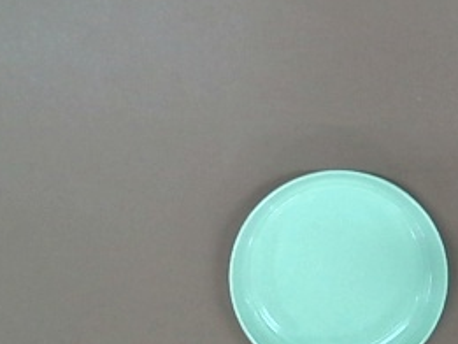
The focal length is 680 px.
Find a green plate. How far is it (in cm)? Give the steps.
Position in the image: (337, 257)
Edge pixels: (230, 277), (446, 277)
Size in pixels = 446 - 230 = 216 px
Actual size: about 19.9 cm
Distance from the camera = focal length * actual size / size in pixels = 680 * 19.9 / 216 = 62.6 cm
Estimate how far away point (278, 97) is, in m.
0.632
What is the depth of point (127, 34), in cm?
62.4
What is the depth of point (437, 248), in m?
0.621
